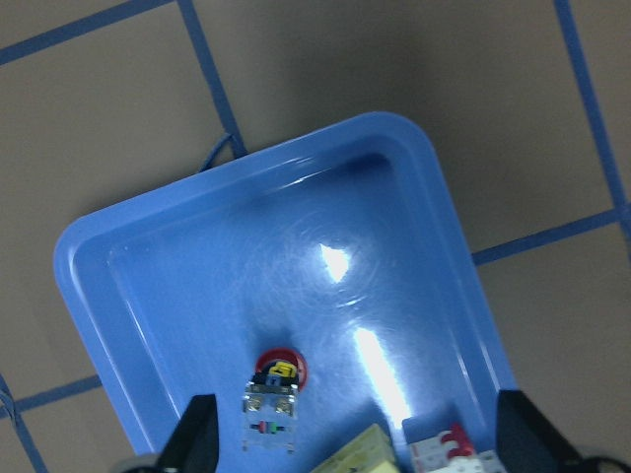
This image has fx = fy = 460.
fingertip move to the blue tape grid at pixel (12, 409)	22.6 cm to the left, 7.8 cm down, 14.5 cm forward
